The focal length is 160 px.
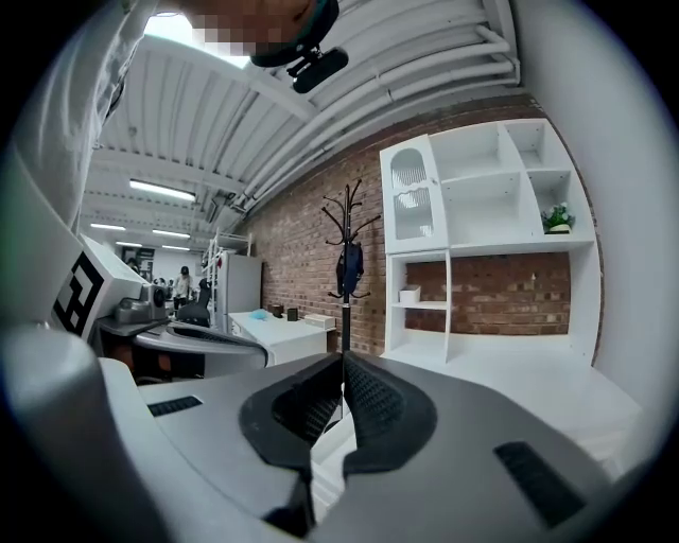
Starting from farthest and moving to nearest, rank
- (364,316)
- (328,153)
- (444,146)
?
(328,153) → (364,316) → (444,146)

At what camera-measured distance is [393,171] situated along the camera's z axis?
2.674 ft

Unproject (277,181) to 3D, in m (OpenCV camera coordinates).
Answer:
(-0.915, -1.279, 2.064)

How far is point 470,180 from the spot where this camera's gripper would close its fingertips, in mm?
913

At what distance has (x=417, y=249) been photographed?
70.3 centimetres

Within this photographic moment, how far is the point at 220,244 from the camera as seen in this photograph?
2543 mm

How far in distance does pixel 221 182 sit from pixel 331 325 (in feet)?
9.999

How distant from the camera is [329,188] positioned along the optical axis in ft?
5.356

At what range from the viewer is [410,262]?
963 millimetres

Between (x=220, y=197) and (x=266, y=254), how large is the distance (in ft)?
6.405

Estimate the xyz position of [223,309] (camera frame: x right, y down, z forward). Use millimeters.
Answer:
(-1580, 528, 1848)

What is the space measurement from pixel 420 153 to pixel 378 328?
3.827 ft

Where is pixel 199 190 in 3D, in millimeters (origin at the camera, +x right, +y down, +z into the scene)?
(-2985, -1694, 2538)

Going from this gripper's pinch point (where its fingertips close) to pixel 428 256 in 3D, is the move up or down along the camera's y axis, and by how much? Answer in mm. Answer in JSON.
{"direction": "up", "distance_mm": 121}

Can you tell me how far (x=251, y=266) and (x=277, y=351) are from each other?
166.9cm

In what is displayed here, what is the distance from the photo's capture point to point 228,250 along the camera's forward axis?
2.702 meters

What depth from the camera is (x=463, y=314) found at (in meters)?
0.784

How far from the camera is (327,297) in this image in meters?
1.494

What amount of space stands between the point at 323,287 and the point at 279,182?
5.476 ft

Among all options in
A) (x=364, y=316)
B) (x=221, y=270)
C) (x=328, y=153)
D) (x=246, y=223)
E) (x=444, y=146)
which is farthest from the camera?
(x=246, y=223)

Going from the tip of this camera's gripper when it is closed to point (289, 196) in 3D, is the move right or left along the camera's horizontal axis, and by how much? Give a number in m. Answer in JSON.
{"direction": "left", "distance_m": 0.745}

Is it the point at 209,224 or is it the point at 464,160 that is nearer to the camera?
the point at 464,160

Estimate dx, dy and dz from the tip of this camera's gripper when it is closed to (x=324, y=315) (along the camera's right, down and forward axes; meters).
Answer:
(-0.150, 0.382, 1.385)

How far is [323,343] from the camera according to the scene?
1253 mm

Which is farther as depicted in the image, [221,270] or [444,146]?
[221,270]

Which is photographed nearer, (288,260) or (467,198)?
(467,198)

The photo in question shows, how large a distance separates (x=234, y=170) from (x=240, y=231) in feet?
5.639
